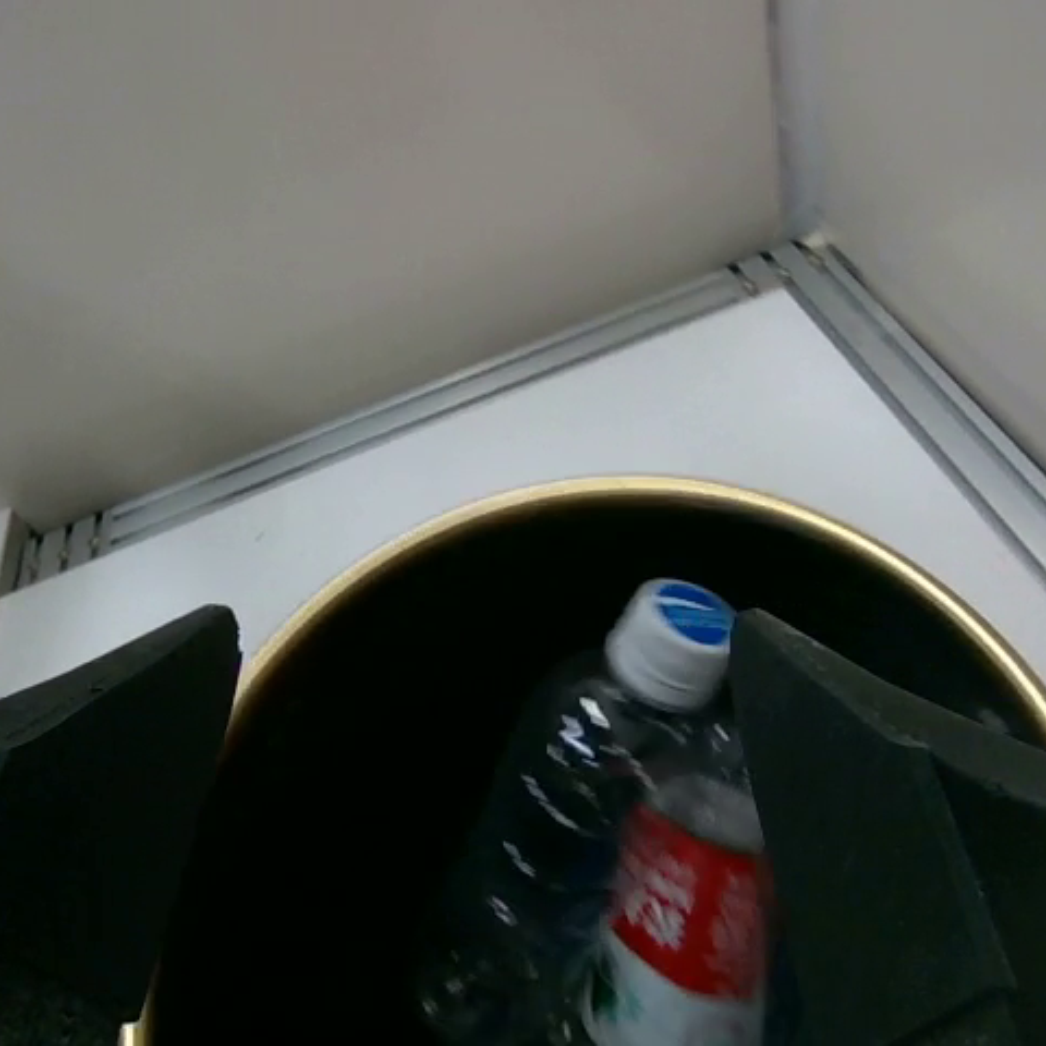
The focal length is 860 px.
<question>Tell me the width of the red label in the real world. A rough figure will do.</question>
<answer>5 centimeters</answer>
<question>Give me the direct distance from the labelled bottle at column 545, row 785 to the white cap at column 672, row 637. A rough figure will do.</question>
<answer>7 centimeters</answer>
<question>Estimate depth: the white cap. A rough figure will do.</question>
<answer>27 centimeters</answer>
